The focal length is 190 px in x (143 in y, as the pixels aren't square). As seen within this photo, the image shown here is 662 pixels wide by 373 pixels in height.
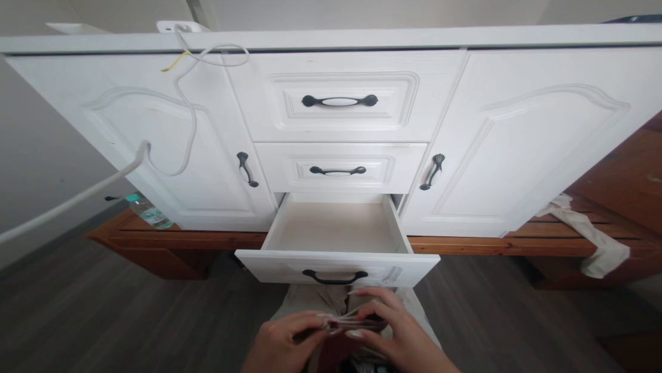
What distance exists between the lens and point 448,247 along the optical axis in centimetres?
72.3

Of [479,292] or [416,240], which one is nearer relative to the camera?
[416,240]

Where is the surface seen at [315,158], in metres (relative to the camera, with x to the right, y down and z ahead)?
(-0.038, -0.091, 0.445)

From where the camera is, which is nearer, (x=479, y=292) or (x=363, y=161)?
(x=363, y=161)

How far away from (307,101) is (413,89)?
191 millimetres

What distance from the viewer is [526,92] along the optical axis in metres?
0.318

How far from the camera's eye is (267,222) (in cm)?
68.0

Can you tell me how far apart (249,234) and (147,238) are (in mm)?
483

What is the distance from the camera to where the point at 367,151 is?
16.78 inches

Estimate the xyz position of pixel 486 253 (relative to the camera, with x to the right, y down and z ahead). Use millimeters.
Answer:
(624, 354, 767)

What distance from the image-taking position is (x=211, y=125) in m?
0.394

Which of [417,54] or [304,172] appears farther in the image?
[304,172]

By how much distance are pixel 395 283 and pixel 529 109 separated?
1.855 ft

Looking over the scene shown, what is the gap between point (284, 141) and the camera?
412mm

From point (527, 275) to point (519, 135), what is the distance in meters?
1.296

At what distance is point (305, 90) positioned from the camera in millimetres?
323

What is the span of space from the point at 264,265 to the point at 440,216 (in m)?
0.539

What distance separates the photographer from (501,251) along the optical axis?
2.454ft

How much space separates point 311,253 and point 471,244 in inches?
26.41

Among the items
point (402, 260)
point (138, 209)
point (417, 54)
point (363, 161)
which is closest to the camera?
point (417, 54)

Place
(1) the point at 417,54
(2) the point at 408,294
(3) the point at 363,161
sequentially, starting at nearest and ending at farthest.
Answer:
(1) the point at 417,54
(3) the point at 363,161
(2) the point at 408,294

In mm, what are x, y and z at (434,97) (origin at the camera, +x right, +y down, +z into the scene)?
(188, -216, 325)

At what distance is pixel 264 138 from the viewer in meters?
0.407
